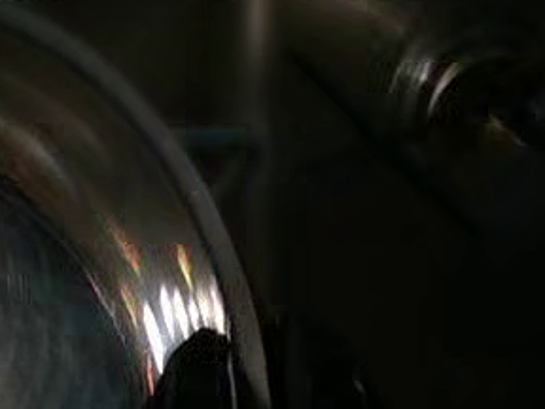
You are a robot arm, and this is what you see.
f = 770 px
Depth-wise, of the surface at (502, 116) and the surface at (61, 394), the nearer is the surface at (61, 394).
The surface at (114, 220) appears at a camera distance of 12 cm.
The surface at (294, 355) lies at roughly 9 cm from the camera.
Of the surface at (116, 150) and the surface at (263, 373), the more remote from the camera is the surface at (116, 150).
Looking through the camera, the surface at (65, 322) is about 13 cm away.
